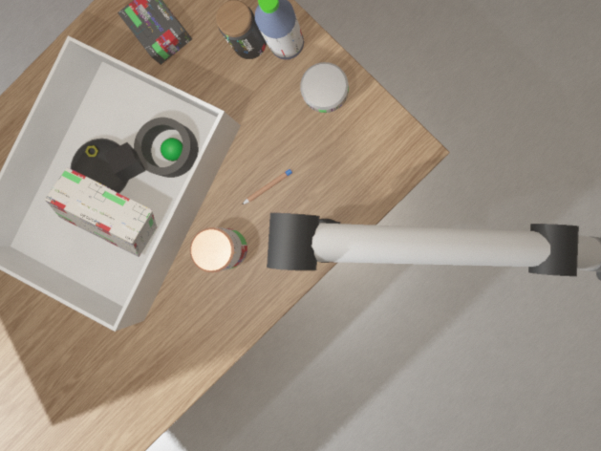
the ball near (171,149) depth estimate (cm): 102.7
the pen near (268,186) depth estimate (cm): 103.9
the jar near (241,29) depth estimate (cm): 92.8
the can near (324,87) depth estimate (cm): 100.4
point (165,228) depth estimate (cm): 94.7
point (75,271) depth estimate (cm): 108.9
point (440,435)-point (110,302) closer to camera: point (110,302)
